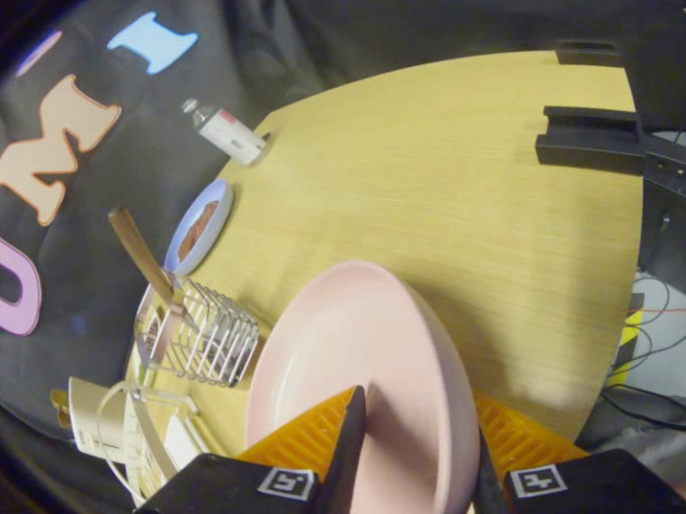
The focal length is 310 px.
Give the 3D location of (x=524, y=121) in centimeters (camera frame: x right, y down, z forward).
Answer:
(15.4, -14.7, 22.4)

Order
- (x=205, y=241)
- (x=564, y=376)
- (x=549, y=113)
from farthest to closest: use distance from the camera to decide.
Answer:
(x=205, y=241) > (x=549, y=113) > (x=564, y=376)

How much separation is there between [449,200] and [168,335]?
0.779ft

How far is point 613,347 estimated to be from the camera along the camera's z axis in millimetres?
101

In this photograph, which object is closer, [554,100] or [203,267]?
[554,100]

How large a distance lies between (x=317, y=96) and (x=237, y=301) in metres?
0.54

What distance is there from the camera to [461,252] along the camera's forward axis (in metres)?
0.20

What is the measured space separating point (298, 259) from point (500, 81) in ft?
1.06

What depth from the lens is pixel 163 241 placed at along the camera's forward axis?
0.77m

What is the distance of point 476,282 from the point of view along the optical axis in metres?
0.17

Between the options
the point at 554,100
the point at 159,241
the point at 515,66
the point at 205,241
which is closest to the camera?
the point at 554,100

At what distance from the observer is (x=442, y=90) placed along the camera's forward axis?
1.095ft

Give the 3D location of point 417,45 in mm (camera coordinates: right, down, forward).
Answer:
(160, -698, 679)

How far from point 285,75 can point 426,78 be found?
0.62 metres

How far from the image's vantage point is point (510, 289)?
15.8 cm

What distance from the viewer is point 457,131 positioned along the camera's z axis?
0.27 metres

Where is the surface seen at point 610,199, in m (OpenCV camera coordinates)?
(0.163, -0.046, 0.140)

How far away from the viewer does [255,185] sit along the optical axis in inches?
20.18

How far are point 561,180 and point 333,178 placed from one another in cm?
24.8

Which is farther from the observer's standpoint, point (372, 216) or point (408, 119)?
point (408, 119)

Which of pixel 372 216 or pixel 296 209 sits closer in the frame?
pixel 372 216

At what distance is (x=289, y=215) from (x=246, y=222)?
4.29 inches

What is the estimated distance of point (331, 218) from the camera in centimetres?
31.2
